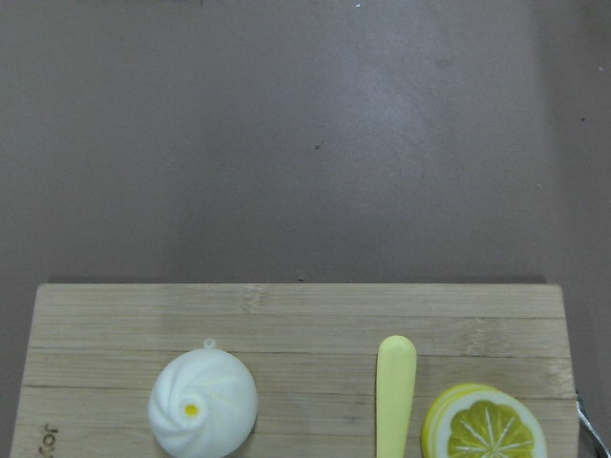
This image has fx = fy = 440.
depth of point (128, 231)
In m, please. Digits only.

0.311

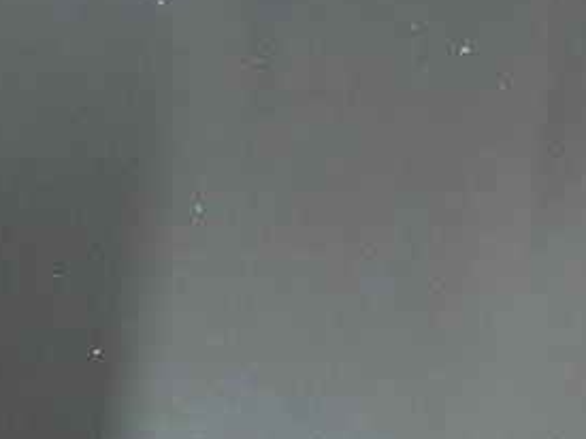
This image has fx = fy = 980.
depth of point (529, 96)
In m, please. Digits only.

0.326

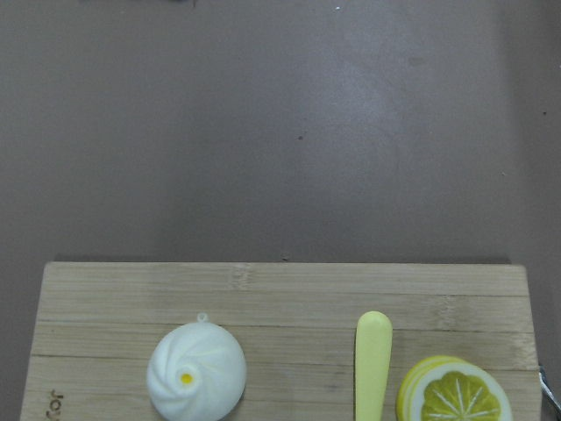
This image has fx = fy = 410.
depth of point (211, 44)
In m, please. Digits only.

0.347

